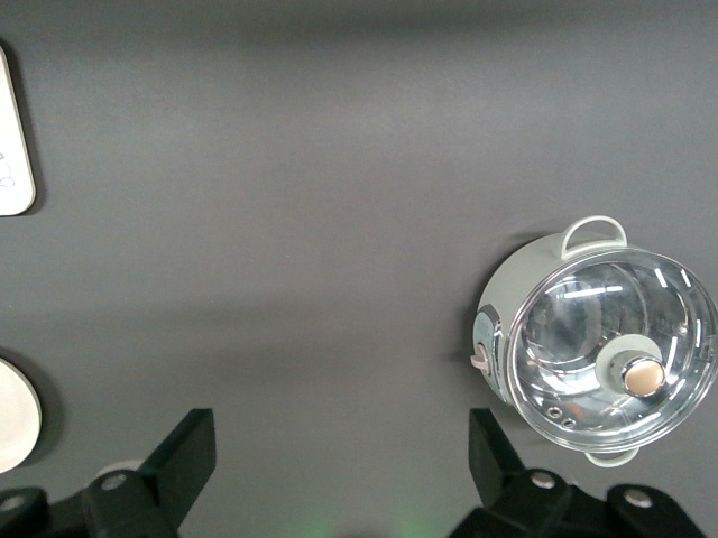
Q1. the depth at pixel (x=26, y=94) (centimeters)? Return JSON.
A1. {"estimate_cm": 53.6}

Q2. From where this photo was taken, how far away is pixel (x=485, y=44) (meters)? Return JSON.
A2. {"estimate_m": 0.528}

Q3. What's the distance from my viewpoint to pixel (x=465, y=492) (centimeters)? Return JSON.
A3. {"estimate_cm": 67.1}

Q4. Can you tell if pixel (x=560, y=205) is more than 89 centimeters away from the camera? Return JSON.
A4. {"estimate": false}

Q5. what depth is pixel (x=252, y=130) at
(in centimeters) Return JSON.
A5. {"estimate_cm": 54.8}

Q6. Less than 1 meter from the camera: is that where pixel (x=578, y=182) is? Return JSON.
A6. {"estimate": true}

